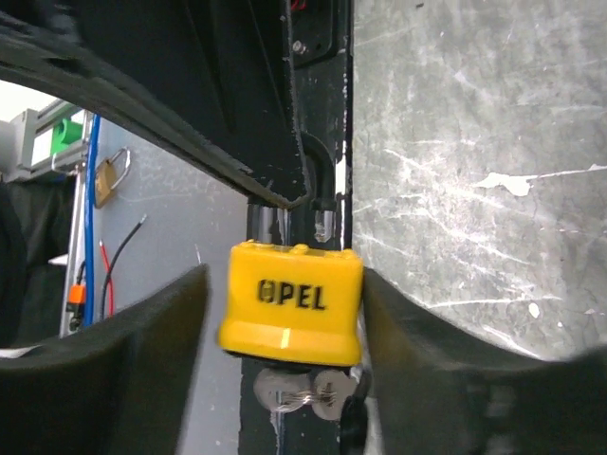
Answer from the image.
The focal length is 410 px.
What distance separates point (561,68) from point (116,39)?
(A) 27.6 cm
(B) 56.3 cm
(A)
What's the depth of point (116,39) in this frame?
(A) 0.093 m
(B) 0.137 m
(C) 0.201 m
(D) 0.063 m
(A)
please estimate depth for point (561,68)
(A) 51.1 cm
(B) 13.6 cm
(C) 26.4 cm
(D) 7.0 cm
(C)
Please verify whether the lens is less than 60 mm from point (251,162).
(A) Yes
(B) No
(B)
